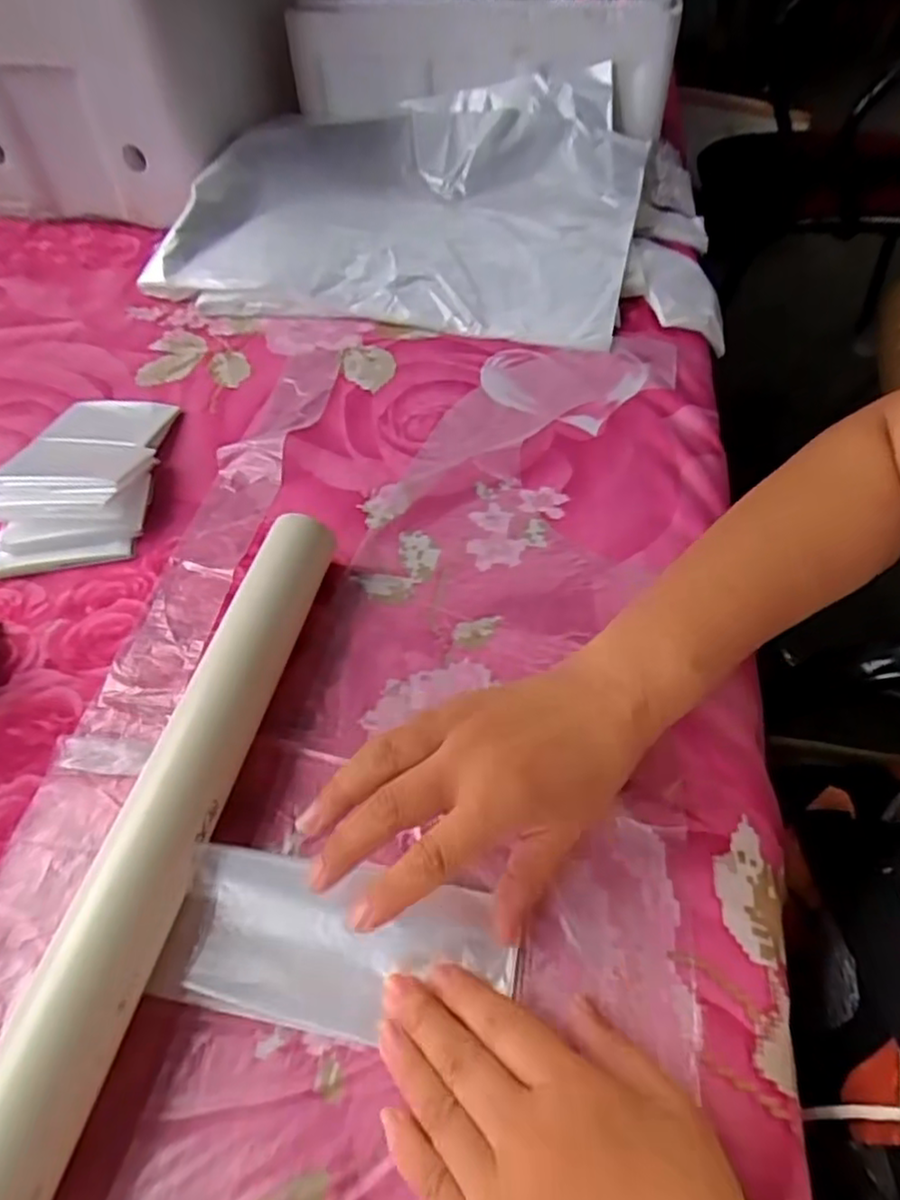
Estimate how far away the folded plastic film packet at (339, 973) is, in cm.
27.8
